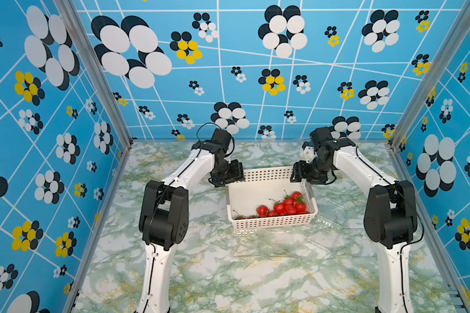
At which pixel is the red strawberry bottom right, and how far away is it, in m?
(300, 208), 0.985 m
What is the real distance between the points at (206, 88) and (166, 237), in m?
0.66
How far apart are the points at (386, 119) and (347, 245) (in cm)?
57.9
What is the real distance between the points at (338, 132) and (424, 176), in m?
0.37
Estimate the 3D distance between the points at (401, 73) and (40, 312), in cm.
136.6
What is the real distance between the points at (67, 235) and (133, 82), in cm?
57.2
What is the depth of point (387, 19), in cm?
87.5
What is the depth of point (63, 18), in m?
0.83
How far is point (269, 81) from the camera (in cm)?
105.2
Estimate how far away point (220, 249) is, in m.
0.92
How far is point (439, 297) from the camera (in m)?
0.82
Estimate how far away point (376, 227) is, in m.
0.60
